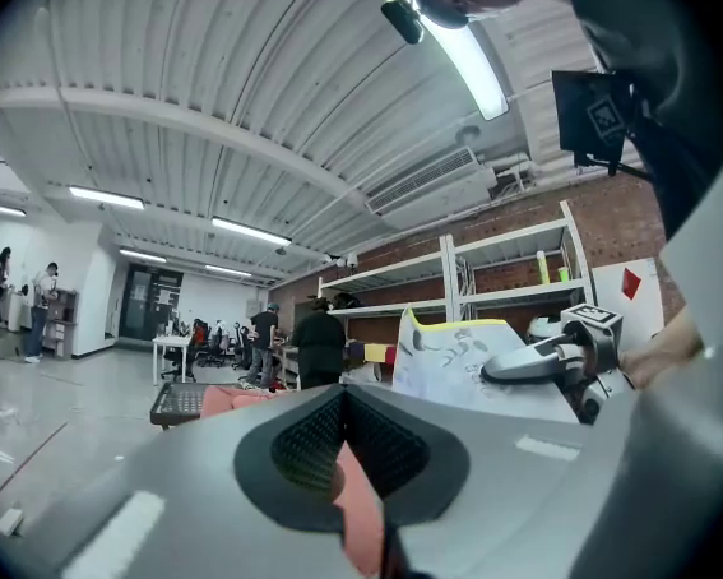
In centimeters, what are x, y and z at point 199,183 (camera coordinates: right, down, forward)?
(-205.2, -140.1, 179.4)

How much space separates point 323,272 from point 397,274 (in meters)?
2.299

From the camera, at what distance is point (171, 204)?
201.9 centimetres

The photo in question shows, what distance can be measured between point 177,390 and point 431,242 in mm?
2979

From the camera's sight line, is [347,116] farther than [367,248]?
No

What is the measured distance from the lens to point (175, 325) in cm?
316.1

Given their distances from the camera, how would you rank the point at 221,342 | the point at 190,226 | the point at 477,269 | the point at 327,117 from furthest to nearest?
the point at 221,342
the point at 190,226
the point at 477,269
the point at 327,117

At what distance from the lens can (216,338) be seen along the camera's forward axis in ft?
13.170

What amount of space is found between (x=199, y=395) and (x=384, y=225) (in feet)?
10.219

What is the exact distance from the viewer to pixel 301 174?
5.651ft

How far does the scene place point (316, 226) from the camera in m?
3.098

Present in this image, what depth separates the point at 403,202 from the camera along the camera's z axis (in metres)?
2.112

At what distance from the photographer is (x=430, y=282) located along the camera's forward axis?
234.8cm

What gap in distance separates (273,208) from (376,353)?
2462mm

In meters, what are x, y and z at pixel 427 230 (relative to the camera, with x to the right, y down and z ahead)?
(0.896, -0.792, 2.488)

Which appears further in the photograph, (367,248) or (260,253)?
(260,253)

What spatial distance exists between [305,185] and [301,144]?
2.005 ft

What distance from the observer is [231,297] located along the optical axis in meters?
5.031

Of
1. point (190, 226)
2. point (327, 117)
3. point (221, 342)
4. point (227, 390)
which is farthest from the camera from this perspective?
point (221, 342)

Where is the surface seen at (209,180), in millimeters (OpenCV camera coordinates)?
(-1880, -1402, 1806)

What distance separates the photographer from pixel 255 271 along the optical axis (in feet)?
15.719

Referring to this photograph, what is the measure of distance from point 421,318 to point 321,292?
4.957 ft
